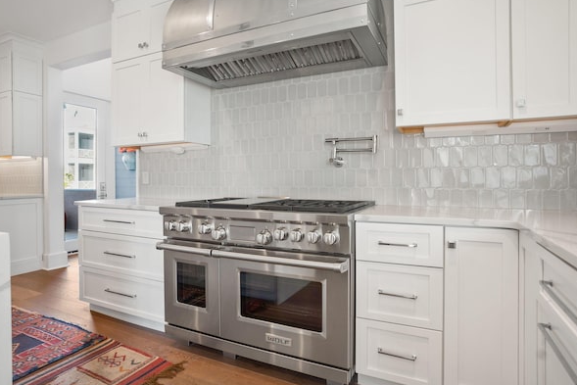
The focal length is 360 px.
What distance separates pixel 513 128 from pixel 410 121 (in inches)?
22.4

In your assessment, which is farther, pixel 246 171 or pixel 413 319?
pixel 246 171

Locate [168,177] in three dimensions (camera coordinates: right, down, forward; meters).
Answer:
(-1.15, -0.14, 3.42)

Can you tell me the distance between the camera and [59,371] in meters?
2.05

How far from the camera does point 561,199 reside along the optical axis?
6.55 feet

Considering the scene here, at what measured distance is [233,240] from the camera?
2.10m

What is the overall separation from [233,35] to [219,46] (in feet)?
0.38

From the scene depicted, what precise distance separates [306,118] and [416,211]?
3.70 ft

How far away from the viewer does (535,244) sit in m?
1.34

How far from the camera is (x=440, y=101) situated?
1.96 m

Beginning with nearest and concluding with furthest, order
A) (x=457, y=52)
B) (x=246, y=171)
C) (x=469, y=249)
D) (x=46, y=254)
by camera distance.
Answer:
1. (x=469, y=249)
2. (x=457, y=52)
3. (x=246, y=171)
4. (x=46, y=254)

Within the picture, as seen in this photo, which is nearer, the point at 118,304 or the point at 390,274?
the point at 390,274

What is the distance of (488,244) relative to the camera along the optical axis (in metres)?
1.59

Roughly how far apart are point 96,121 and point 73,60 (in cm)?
201

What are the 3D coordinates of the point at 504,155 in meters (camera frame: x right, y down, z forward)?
(1.28, -0.22, 2.11)

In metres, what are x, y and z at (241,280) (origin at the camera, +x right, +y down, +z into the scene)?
(-0.27, 0.51, 2.05)

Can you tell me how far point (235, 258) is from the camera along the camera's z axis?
6.68ft

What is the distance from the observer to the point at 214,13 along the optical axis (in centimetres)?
230

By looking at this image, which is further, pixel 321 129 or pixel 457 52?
pixel 321 129

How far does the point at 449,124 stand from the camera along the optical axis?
1994 mm

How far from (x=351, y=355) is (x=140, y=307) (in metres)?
1.58

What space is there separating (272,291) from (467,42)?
1.69 meters

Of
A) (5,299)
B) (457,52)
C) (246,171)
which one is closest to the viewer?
(5,299)
